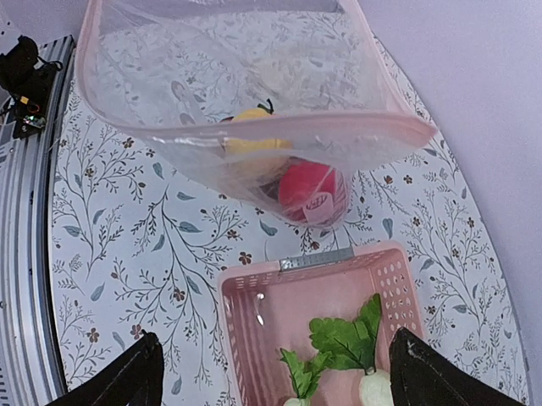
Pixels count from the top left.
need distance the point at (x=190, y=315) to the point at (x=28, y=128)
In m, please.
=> About 0.443 m
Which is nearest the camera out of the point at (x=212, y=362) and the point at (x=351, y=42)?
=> The point at (x=212, y=362)
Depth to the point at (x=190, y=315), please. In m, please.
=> About 0.323 m
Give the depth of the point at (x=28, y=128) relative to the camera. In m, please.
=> About 0.384 m
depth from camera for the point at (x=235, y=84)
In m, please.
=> About 0.481 m
